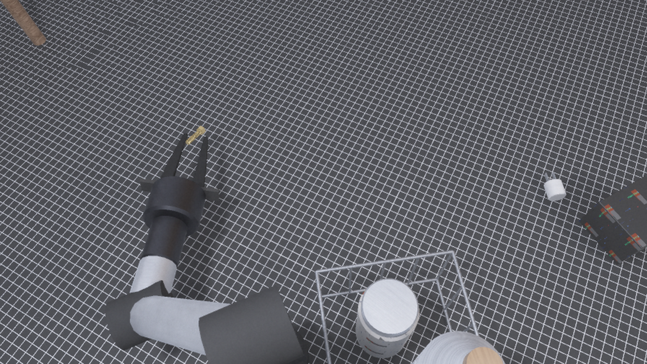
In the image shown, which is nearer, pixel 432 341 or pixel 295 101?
pixel 432 341

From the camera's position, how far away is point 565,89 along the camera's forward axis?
0.916 m

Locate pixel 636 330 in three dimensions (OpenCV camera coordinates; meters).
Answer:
(0.461, 0.218, 0.694)

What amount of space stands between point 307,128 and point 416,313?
0.440 meters

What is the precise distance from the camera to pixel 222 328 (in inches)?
14.45

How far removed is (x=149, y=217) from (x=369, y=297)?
32.7 centimetres

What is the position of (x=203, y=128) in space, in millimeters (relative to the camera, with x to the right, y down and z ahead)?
(-203, -90, 796)

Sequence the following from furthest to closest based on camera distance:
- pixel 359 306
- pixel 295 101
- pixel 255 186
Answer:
pixel 295 101 > pixel 255 186 > pixel 359 306

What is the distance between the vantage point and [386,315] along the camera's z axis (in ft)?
1.861

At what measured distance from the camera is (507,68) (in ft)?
3.107

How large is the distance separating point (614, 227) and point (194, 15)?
91.7 cm

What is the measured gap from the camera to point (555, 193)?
0.779m

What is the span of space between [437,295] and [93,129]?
701 millimetres

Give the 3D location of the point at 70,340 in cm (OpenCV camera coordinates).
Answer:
(-38.4, 24.1, 71.5)

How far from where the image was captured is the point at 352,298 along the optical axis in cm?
73.1

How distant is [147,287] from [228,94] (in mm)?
469

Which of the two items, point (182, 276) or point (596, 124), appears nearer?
point (182, 276)

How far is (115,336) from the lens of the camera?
554mm

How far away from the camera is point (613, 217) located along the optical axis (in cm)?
70.5

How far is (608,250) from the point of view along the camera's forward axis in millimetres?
746

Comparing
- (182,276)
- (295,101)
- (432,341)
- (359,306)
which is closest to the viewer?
(432,341)

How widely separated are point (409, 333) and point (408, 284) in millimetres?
163
